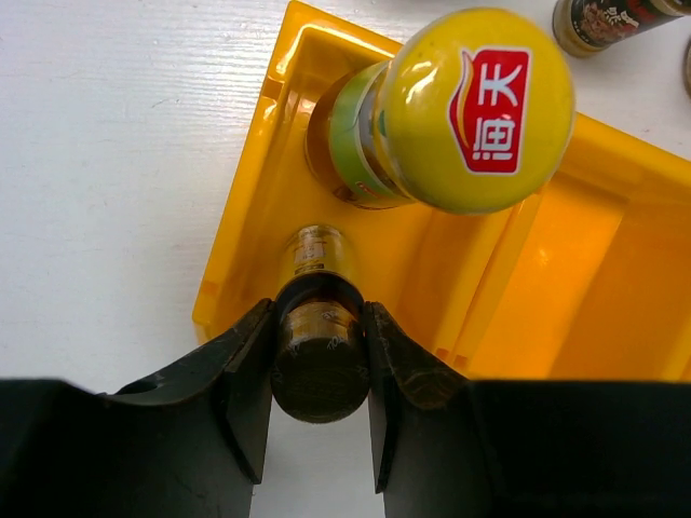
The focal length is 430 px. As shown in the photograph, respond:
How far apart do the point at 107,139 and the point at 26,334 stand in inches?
5.28

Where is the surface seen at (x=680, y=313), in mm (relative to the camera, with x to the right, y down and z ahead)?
(176, 26, 215)

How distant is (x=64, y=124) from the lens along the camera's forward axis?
239 millimetres

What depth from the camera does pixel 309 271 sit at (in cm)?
16.1

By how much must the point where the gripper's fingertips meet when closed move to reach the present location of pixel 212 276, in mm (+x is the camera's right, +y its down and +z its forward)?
(-49, -11, 36)

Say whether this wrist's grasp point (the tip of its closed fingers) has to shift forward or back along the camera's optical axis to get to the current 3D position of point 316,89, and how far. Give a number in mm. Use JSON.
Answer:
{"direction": "forward", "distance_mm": 35}

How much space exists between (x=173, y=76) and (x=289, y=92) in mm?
102

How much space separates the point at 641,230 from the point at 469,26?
0.25 m

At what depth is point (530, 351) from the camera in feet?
0.95

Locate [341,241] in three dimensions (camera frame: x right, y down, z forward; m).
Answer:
(0.002, -0.012, 0.229)

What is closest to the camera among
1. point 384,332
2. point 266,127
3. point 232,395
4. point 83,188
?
point 232,395

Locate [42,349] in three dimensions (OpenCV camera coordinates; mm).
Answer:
(-188, 55, 267)

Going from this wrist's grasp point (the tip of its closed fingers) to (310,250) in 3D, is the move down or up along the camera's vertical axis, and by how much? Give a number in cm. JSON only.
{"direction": "up", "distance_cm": 2.2}

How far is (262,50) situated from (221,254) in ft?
0.42

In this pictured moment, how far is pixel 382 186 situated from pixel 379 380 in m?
0.04

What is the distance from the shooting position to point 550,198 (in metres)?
0.27

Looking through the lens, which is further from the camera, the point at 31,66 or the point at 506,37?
the point at 31,66

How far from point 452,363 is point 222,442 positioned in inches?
5.72

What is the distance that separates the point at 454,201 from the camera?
0.07 metres

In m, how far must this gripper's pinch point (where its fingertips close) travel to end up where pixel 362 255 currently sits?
0.12

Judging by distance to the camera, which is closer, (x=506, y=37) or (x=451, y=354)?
(x=506, y=37)

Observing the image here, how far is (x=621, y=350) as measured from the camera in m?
0.24

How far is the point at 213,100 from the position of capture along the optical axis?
0.794ft

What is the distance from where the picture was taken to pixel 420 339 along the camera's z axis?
21.8 centimetres

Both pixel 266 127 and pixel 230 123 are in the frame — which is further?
pixel 230 123

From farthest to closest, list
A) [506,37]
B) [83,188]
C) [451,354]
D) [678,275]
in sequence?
[83,188] → [678,275] → [451,354] → [506,37]

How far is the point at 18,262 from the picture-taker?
0.26 m
